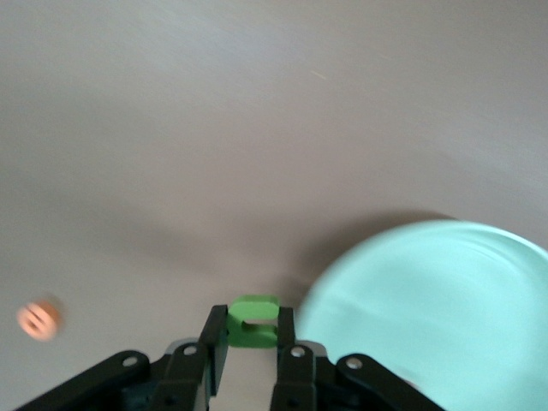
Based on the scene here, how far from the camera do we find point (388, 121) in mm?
220

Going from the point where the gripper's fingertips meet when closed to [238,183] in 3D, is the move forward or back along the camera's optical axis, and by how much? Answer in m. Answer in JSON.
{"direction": "forward", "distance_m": 0.069}

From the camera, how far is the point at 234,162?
230 mm

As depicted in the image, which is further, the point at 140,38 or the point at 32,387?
the point at 32,387

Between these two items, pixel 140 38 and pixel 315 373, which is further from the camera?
pixel 140 38

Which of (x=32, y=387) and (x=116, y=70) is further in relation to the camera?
(x=32, y=387)

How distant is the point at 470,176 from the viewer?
0.225 meters

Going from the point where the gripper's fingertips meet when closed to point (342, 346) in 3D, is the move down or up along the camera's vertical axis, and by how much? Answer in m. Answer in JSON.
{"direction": "down", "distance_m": 0.045}

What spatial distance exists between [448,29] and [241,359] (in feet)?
0.900

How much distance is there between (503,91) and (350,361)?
205mm

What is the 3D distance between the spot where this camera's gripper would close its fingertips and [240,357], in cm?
11.4

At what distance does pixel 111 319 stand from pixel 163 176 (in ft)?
0.404

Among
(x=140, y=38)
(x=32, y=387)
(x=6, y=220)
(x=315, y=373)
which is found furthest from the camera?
(x=32, y=387)

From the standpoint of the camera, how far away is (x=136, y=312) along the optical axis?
0.256m

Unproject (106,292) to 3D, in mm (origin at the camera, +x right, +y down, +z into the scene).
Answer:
(-131, 66, 254)

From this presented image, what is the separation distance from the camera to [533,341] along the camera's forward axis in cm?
23.8

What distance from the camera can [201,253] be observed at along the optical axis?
0.801 feet

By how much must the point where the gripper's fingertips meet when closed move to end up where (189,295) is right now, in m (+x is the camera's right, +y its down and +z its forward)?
(-0.055, 0.008, 0.087)

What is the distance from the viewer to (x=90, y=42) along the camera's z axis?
219 millimetres

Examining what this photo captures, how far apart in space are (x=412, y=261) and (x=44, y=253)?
0.894 feet

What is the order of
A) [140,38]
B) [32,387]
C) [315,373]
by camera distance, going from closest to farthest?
[315,373], [140,38], [32,387]

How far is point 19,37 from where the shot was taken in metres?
0.220

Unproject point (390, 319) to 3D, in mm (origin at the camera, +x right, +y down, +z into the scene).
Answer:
(84, 83, 242)

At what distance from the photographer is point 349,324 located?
24.3cm

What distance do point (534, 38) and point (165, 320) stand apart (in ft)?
1.048

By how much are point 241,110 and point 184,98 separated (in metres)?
0.040

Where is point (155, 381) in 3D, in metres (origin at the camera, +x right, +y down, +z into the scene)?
(-0.040, 0.058, 0.108)
